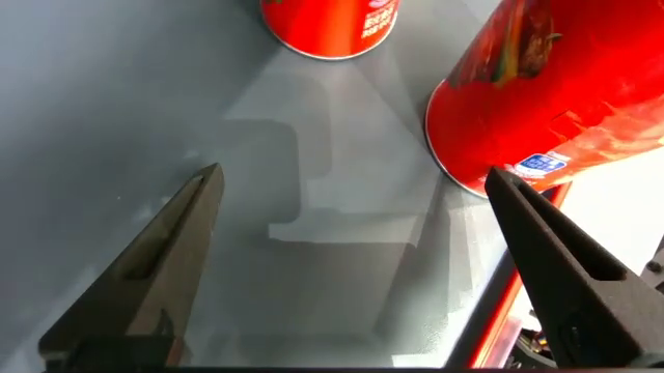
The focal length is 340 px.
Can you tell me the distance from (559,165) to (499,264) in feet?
0.177

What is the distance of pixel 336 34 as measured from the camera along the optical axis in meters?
0.151

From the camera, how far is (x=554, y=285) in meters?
0.089

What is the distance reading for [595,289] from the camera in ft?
0.249

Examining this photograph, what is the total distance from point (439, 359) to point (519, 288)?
0.045 metres

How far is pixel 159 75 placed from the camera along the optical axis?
169 millimetres

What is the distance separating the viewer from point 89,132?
0.526ft

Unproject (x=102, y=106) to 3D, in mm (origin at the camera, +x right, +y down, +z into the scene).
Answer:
(-111, -43, 164)

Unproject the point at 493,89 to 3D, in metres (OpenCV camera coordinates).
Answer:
(0.053, -0.035, 0.111)

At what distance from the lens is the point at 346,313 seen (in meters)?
0.141

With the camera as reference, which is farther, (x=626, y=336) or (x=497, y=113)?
(x=497, y=113)

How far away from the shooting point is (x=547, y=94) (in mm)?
94

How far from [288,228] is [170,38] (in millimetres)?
117

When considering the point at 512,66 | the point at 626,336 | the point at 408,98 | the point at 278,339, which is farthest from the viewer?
the point at 408,98

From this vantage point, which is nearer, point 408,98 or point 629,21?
point 629,21

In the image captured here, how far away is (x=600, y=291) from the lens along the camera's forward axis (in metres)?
0.076

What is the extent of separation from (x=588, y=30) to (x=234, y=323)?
14.8cm

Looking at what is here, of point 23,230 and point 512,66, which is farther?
point 23,230

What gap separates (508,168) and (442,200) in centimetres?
3.4

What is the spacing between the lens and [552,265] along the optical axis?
0.090 metres

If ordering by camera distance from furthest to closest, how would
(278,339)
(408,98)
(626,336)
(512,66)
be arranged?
(408,98)
(278,339)
(512,66)
(626,336)

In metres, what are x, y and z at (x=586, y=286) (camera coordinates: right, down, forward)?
(0.059, 0.021, 0.078)

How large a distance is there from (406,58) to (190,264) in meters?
0.142
